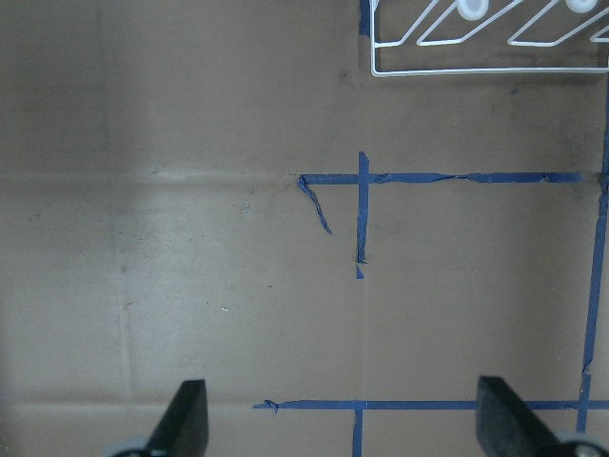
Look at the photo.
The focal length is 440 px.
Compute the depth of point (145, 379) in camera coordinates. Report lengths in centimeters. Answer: 47.2 centimeters.
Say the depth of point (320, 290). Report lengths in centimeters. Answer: 45.4 centimeters.
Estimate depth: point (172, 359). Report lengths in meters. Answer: 0.468 meters.
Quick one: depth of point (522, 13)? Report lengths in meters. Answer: 0.411 meters.
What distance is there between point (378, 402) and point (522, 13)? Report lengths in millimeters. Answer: 410 millimeters.
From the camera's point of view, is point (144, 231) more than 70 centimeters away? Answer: No.
